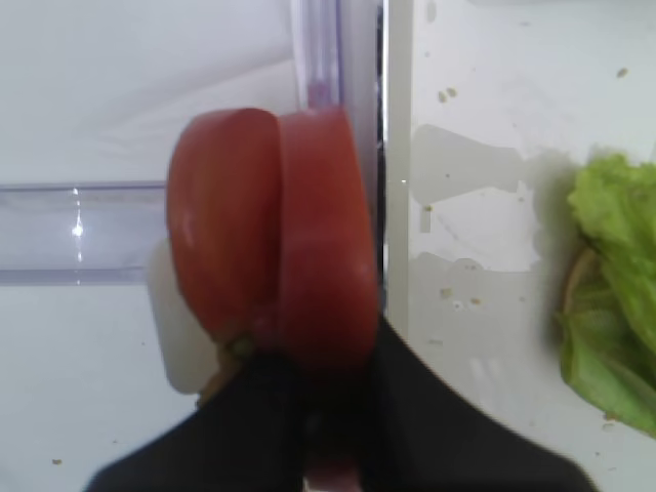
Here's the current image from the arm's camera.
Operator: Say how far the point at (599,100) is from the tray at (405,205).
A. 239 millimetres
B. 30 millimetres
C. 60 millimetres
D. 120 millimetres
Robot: C
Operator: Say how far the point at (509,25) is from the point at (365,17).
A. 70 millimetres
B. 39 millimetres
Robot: B
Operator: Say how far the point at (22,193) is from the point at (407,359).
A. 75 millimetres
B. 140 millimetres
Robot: B
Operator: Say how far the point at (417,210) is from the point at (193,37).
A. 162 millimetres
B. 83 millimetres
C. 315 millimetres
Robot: B
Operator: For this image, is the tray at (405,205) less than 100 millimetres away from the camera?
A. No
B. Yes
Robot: A
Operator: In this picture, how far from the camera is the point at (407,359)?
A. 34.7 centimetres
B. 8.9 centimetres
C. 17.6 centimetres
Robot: B
